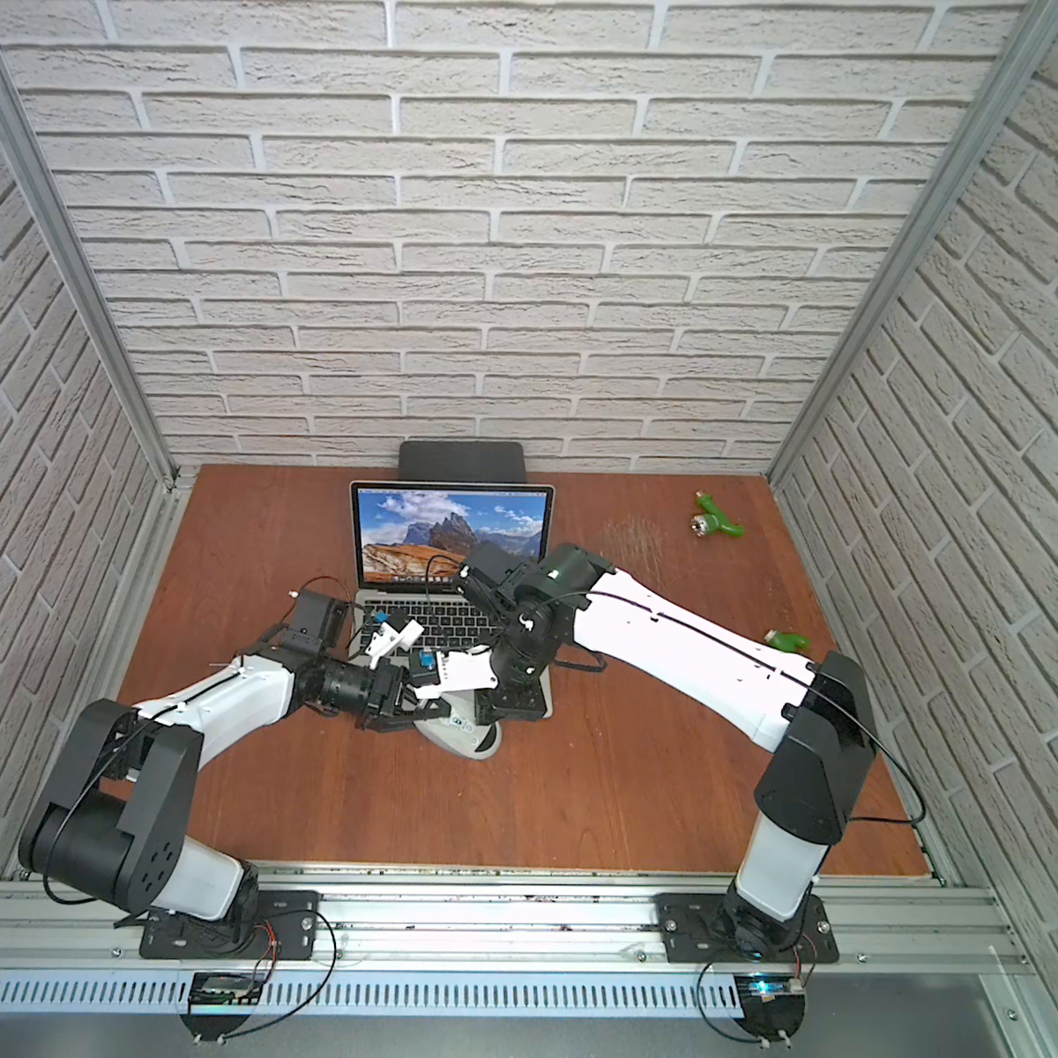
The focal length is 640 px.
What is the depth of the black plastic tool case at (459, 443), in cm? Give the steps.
Real size ≈ 23.1 cm
Endpoints: (398, 445), (520, 441)
Size in the image = √((520 − 398)² + (445 − 441)²) = 122 px
Depth = focal length × real size ÷ size in the image = 640 × 23.1 ÷ 122 = 121.2 cm
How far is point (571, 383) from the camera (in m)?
1.115
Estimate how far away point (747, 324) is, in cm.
102.6
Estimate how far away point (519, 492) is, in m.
0.941
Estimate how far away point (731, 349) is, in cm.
106.1
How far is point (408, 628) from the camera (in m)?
0.815
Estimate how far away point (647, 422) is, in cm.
118.4
